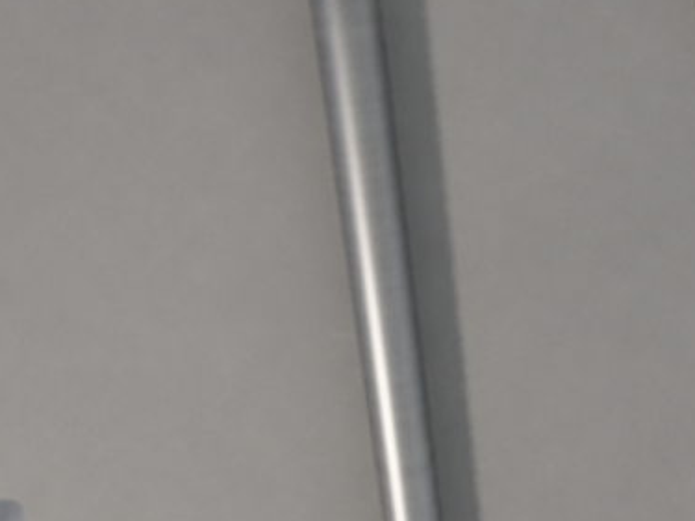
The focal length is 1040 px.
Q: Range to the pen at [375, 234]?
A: 16.5 cm
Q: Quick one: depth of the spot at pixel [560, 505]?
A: 19.9 cm
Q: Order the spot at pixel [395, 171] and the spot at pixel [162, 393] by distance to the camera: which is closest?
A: the spot at pixel [395, 171]
